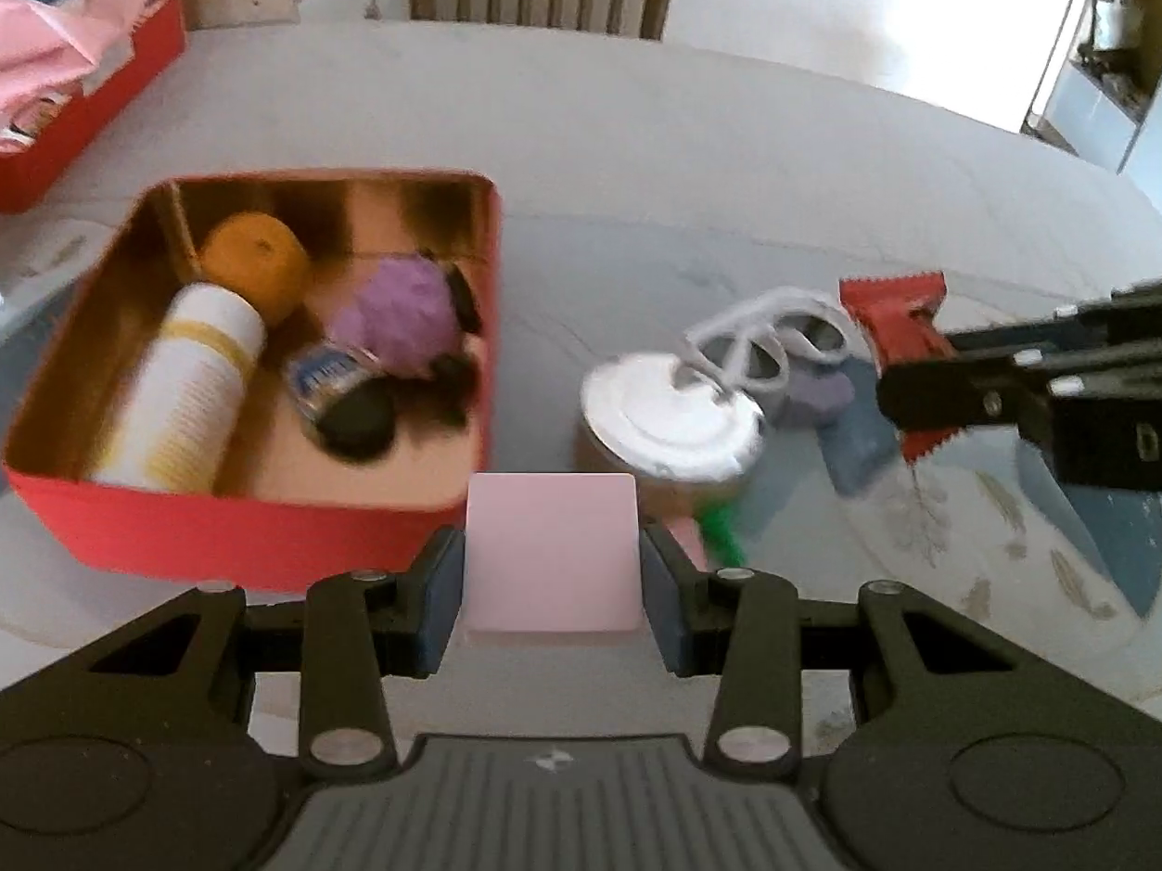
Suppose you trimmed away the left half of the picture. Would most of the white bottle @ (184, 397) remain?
No
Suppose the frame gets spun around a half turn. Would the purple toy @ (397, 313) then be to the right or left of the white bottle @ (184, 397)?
Left
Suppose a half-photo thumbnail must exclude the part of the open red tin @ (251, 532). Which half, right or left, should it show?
Right
